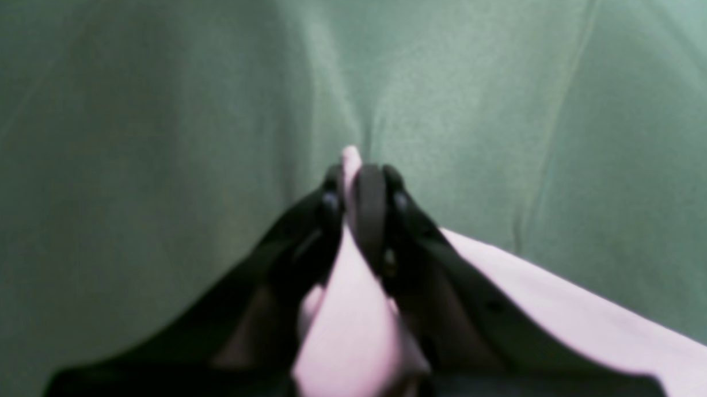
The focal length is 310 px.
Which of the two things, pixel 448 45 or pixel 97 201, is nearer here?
pixel 97 201

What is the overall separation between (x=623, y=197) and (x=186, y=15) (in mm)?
254

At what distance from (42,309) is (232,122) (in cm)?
11.3

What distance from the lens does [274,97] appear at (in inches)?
6.35

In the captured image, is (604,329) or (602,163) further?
(602,163)

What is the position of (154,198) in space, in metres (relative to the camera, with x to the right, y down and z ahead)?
(-0.091, 0.000, 0.144)

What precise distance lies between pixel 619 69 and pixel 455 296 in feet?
0.69

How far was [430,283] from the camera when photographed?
77 millimetres

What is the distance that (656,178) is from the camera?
0.565 ft

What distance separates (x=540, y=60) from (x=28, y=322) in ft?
0.94

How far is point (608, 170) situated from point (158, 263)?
0.23 m

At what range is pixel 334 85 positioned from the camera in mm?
167

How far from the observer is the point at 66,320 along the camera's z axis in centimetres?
12.9

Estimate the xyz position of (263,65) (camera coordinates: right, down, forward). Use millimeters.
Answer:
(-47, -70, 165)

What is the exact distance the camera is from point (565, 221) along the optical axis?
0.16 m

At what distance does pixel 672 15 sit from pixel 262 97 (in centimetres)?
27.1

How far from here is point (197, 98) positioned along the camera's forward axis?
0.513 ft

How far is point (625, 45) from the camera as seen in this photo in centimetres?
19.3

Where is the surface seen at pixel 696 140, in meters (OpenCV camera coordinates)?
(0.204, -0.035, 0.181)

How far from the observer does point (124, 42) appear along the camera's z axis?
159mm
